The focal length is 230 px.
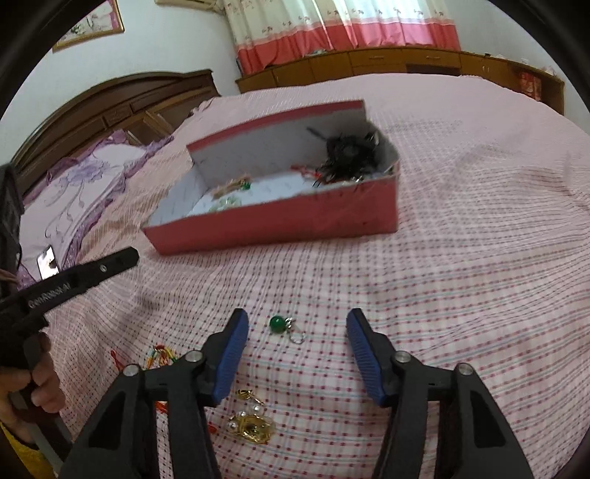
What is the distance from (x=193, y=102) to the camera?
113.2cm

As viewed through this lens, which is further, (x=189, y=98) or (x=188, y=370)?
(x=189, y=98)

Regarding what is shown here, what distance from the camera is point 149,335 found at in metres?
0.160

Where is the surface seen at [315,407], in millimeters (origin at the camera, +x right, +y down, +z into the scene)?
(10, 76, 95)

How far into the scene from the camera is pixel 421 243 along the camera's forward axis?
15.3 cm

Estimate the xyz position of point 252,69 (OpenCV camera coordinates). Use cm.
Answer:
(-44.7, -191.5, 170.9)

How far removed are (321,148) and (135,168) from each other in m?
0.621

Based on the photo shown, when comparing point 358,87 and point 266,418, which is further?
point 358,87

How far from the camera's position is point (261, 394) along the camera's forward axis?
108 mm

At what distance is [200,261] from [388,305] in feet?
0.578

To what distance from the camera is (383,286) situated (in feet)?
0.455

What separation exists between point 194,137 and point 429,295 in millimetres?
882

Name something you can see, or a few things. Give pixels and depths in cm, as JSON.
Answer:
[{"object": "gold brooch", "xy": [253, 427], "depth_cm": 9.2}, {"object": "green earring", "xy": [284, 325], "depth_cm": 13.6}]

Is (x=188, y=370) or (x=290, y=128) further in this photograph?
(x=290, y=128)

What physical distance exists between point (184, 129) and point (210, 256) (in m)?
0.831

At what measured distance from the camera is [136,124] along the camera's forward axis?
779 mm

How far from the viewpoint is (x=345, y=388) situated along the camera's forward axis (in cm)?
9.9

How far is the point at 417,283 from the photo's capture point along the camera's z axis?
0.131 meters
